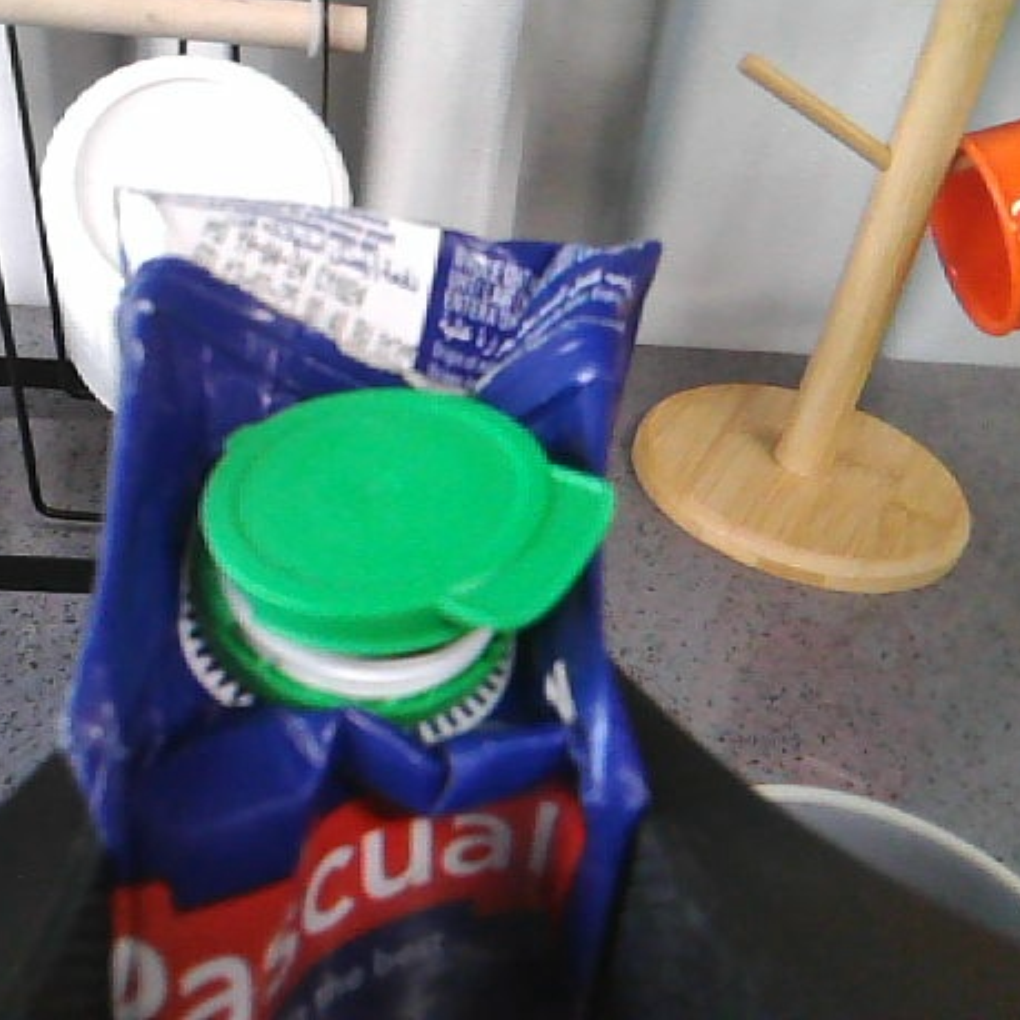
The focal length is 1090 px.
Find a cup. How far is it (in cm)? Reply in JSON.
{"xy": [1016, 218], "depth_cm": 36.3}
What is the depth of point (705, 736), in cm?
33.3
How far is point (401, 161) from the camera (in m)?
0.511
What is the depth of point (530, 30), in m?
0.462
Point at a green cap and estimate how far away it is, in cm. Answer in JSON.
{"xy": [383, 518], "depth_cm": 8.6}
